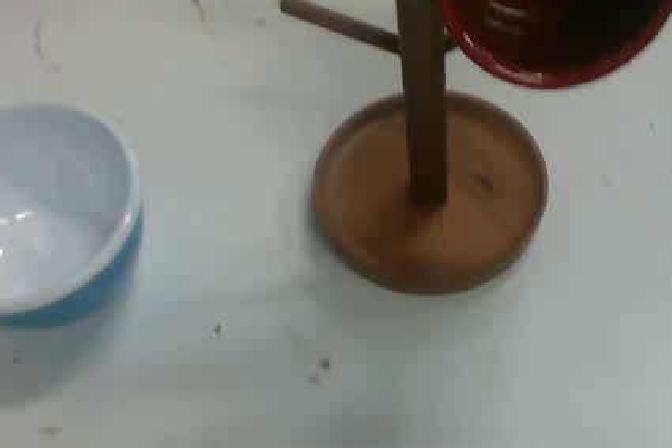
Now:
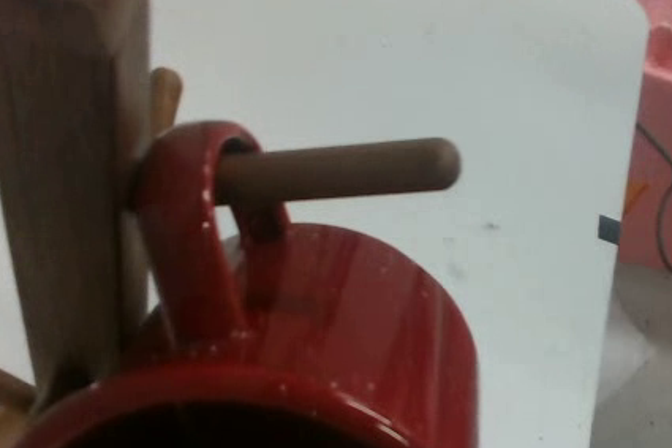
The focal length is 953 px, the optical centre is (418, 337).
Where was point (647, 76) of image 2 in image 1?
out of view
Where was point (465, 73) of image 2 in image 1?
out of view
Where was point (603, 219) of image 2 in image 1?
out of view
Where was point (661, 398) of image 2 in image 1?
out of view
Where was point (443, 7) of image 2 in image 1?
out of view
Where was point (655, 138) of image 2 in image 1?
out of view
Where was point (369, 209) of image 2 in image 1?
out of view
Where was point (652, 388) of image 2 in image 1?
out of view
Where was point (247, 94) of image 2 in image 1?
out of view
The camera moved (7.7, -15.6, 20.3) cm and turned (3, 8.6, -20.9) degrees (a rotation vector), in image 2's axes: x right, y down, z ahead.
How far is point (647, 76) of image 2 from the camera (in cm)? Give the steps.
Same point in image 1: out of view, so can't triangulate
Estimated depth ≈ 100.8 cm
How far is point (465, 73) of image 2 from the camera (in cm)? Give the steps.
Same point in image 1: out of view, so can't triangulate
Estimated depth ≈ 59.9 cm
